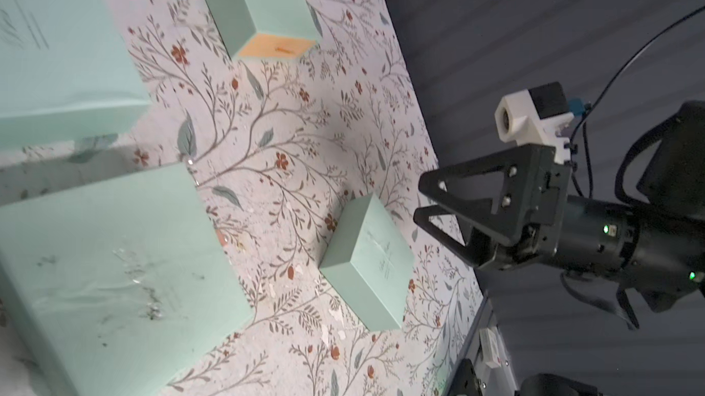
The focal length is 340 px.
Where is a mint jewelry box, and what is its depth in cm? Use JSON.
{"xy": [107, 266], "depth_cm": 15.1}
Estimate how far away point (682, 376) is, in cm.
55.0
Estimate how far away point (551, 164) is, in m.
0.23
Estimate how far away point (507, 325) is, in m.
0.69
